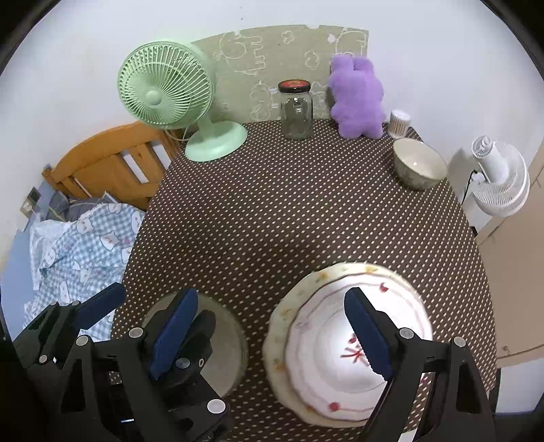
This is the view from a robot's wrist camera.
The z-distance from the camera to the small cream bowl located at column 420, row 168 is 34.9 cm.
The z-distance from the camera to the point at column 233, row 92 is 47.7 cm.
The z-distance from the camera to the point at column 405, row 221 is 32.0 cm.
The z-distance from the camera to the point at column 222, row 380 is 15.9 cm.
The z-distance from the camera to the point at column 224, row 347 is 17.6 cm.
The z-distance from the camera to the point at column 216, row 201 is 39.7 cm.
